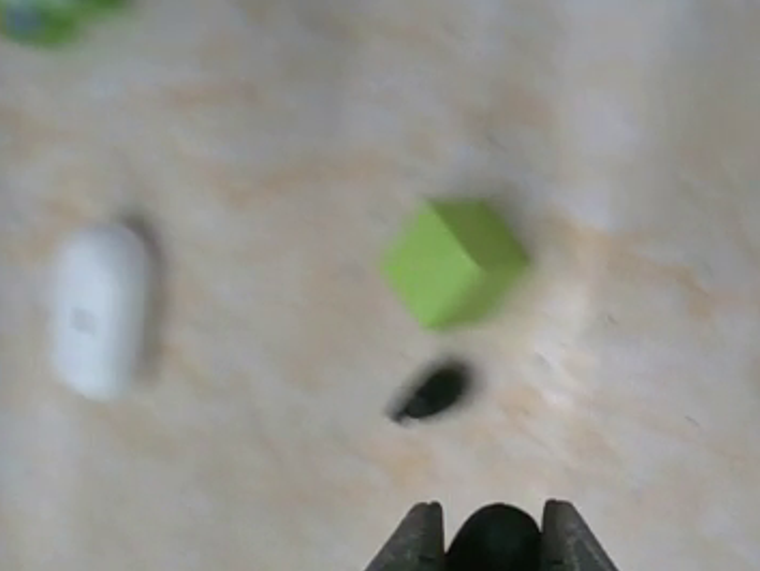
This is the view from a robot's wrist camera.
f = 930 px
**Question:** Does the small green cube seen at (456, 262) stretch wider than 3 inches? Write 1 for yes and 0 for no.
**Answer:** 0

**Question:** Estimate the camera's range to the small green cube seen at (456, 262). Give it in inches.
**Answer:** 9.2 inches

